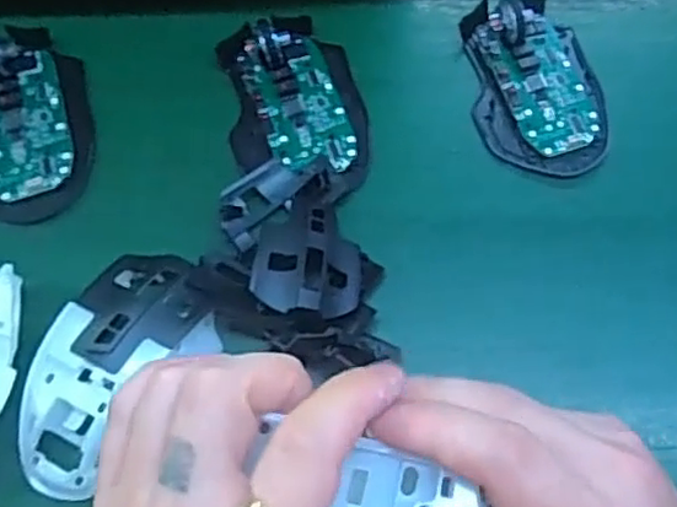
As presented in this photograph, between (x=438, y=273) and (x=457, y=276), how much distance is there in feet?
0.03

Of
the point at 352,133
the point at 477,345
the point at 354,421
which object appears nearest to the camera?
the point at 354,421

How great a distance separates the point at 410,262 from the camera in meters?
0.40

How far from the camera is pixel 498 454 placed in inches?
8.88

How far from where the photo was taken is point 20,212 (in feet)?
1.39

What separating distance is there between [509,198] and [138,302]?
19.5 cm

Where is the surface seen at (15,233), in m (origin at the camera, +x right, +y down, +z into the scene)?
(-0.165, -0.011, 0.423)

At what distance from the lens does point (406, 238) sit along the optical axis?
1.324 feet

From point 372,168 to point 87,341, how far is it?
0.17 metres

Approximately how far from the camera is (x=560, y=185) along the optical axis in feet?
1.33

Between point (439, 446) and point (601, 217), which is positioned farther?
point (601, 217)

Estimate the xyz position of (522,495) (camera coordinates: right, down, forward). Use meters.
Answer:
(0.055, 0.072, 0.224)

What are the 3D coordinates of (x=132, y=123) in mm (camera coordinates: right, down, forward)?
(-114, -74, 445)

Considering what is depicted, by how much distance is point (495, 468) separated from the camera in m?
0.23

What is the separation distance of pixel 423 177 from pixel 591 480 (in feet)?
0.71

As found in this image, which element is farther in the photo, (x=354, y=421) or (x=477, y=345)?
(x=477, y=345)

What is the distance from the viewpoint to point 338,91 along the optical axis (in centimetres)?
43.4

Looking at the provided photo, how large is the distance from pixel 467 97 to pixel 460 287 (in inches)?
4.56

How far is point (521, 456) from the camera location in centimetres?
22.4

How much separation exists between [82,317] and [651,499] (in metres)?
0.26

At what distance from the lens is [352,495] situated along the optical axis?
0.810ft

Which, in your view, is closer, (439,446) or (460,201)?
(439,446)

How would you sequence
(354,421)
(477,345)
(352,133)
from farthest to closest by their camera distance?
1. (352,133)
2. (477,345)
3. (354,421)
